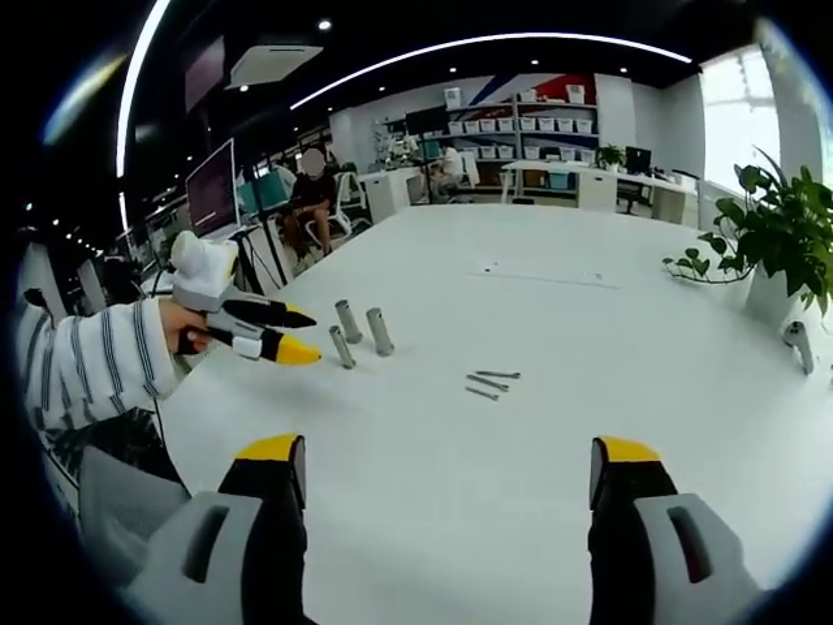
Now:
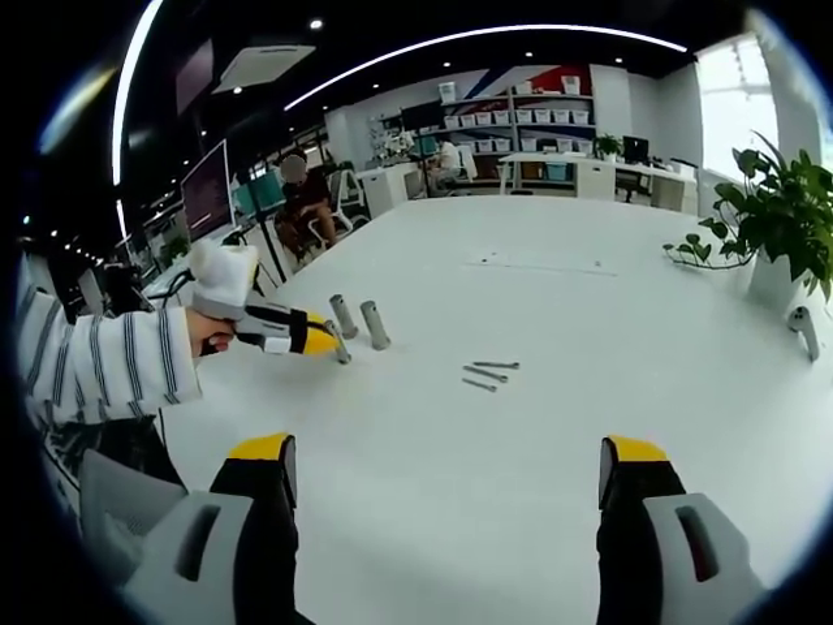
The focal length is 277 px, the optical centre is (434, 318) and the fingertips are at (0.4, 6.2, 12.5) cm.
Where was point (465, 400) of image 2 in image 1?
[467, 408]
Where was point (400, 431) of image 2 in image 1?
[404, 437]
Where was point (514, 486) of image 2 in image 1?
[514, 492]
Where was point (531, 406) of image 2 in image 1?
[531, 415]
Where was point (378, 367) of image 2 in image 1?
[382, 373]
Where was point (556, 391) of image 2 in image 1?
[555, 400]
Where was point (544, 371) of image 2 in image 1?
[544, 381]
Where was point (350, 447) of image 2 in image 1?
[354, 451]
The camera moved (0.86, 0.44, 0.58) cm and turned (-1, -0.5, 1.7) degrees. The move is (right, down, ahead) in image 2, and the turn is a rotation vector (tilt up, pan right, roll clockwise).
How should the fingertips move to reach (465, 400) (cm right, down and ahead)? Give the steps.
Same point in image 1: (467, 408)
Lens distortion: small
With the camera's turn undone = (467, 408) rotated by (1, 0.5, -1.7) degrees = (472, 402)
Shift in x = 472 - 465 = 7 px, too small to triangulate
Depth by eye ≈ 27.3 cm
Right of the camera ≈ 3.2 cm
Down from the camera ≈ 8.4 cm
From the fingertips = (right, down, depth) - fingertips = (3.2, 8.4, 27.3) - (0.4, 6.2, 12.5) = (2.8, 2.2, 14.8) cm
If I closed now, would that point be between the fingertips? no
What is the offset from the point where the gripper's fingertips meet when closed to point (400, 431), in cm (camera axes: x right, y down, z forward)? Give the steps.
Same point in image 1: (404, 437)
Lens distortion: small
With the camera's turn undone = (404, 437) rotated by (1, 0.5, -1.7) degrees = (410, 432)
Shift in x = 410 - 400 = 10 px
Pixels from centre = 410 - 434 = -24 px
Depth = (focal length × move right - pixels from centre × move ahead) / shift = (277 × 0.86 - (-24) × 0.58) / 10 = (238.22 - (-13.92)) / 10 = 252.14 / 10 = 25.2 cm
Right of the camera ≈ -3.3 cm
Down from the camera ≈ 11.1 cm
From the fingertips = (right, down, depth) - fingertips = (-3.3, 11.1, 25.2) - (0.4, 6.2, 12.5) = (-3.7, 4.9, 12.7) cm
If I closed now, would that point be between the fingertips? no
